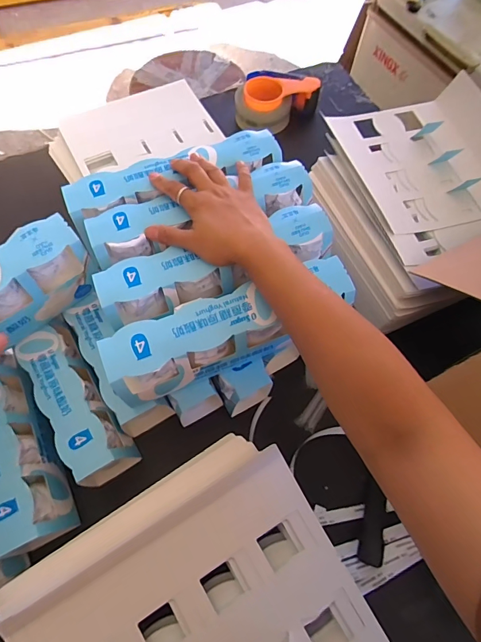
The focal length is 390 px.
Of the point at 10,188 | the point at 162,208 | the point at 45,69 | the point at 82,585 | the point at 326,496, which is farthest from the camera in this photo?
the point at 45,69

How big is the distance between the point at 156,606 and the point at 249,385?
24.3cm

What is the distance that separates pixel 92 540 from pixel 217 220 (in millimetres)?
341

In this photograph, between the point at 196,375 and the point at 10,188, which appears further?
the point at 10,188

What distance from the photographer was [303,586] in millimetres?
381

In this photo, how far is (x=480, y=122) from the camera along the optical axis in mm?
617

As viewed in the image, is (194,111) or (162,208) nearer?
(162,208)

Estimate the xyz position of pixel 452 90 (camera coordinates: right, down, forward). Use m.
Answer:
(0.361, -0.394, 0.659)

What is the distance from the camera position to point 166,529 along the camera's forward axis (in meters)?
0.389

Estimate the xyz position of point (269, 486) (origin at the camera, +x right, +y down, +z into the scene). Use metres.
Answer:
(0.030, 0.172, 0.402)

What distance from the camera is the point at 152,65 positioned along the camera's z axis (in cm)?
106.2

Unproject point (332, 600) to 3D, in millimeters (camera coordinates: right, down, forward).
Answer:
(91, 275, 379)

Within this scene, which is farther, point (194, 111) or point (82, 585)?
point (194, 111)

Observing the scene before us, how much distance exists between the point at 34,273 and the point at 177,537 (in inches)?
12.30

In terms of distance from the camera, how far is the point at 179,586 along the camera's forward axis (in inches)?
14.54

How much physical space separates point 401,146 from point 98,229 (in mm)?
521

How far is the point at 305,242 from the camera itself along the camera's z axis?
43.9 centimetres

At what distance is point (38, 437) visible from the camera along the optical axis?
0.474 meters

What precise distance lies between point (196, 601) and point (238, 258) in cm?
33.1

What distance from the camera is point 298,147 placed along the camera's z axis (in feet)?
2.682

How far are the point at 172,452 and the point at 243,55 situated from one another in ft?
7.270

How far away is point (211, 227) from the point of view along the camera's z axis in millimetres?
396

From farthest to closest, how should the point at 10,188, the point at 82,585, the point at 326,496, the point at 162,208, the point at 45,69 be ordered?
the point at 45,69
the point at 10,188
the point at 326,496
the point at 162,208
the point at 82,585
